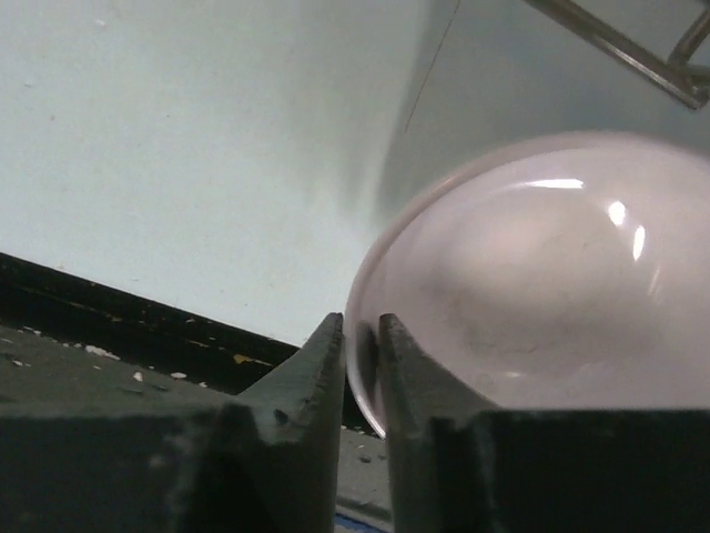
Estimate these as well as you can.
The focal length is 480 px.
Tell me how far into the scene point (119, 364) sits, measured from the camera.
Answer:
Point (119, 364) sits about 207 millimetres away.
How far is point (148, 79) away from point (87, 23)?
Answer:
Roughly 23 millimetres.
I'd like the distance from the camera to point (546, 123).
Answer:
148 millimetres from the camera.
